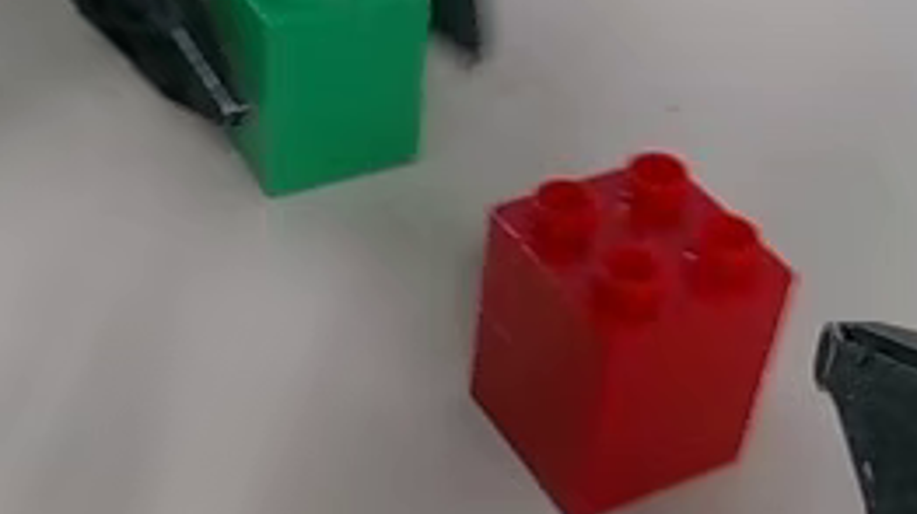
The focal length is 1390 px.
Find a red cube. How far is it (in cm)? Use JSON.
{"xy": [621, 330], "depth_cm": 18.4}
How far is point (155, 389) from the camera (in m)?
0.23
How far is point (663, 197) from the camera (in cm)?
19.6
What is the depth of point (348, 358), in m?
0.23
